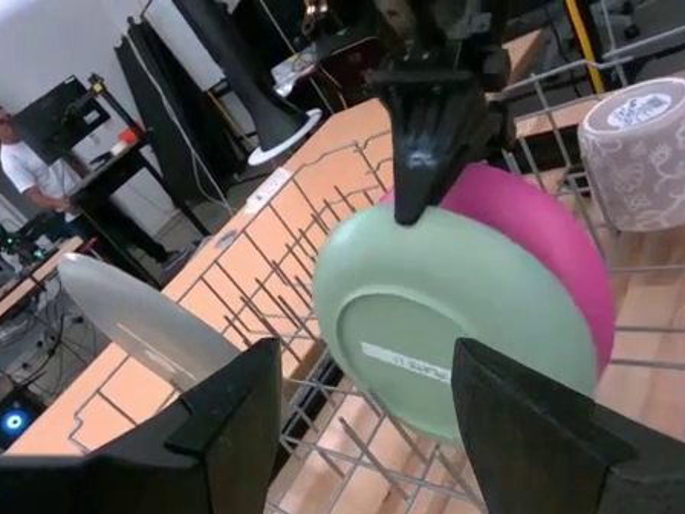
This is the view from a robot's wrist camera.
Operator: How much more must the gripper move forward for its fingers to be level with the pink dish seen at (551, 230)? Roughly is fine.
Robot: Looks like 166 mm.
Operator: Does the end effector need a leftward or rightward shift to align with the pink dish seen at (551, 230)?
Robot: That's right.
